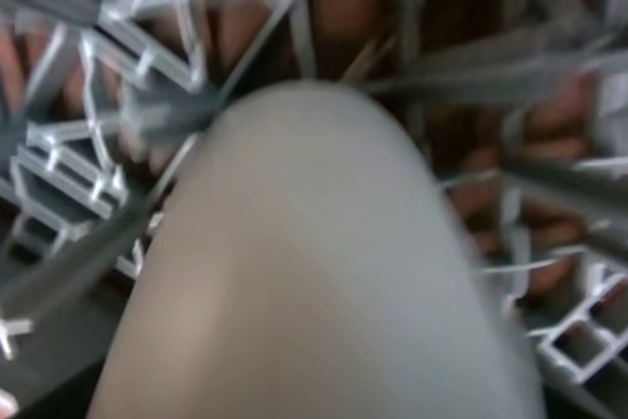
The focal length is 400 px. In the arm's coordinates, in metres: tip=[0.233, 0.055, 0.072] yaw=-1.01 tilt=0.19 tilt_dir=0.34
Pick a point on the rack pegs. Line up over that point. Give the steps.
Rack pegs: at (592, 329)
Spot straight below the gripper: (280, 251)
Error right in the image ~ 0.142 m
Error up in the image ~ -0.036 m
Image right, in the arm's axes = (cos(yaw), sin(yaw)) = (cos(-1.01), sin(-1.01)) = (0.532, -0.847)
Image up, in the arm's axes = (-sin(yaw), cos(yaw)) = (0.847, 0.532)
Move = error right * image right + error up * image up = 0.142 * (0.532, -0.847) + (-0.036) * (0.847, 0.532) = (0.045, -0.139) m
Goal = tip + move = (0.233, 0.055) + (0.045, -0.139) = (0.278, -0.084) m
Length of the move = sqrt(0.045**2 + (-0.139)**2) = 0.146 m
Lined up already (within 0.02 m)? 0.146 >= 0.02, so no
